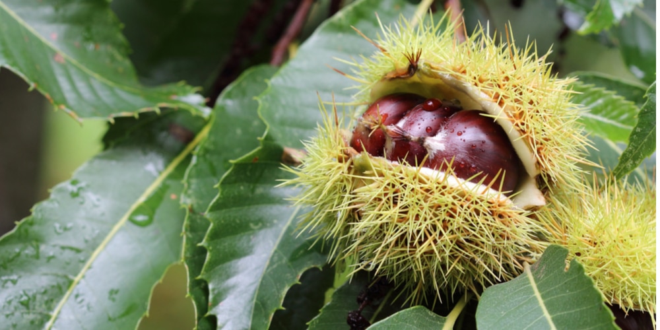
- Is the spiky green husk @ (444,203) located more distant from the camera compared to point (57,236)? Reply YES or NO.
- NO
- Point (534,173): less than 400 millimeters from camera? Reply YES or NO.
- YES
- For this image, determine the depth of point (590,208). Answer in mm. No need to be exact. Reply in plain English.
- 209 millimeters from the camera.
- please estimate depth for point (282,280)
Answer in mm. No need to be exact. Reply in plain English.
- Estimated at 233 millimeters.
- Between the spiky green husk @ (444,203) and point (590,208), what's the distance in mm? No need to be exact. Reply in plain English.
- Somewhere around 48 millimeters.
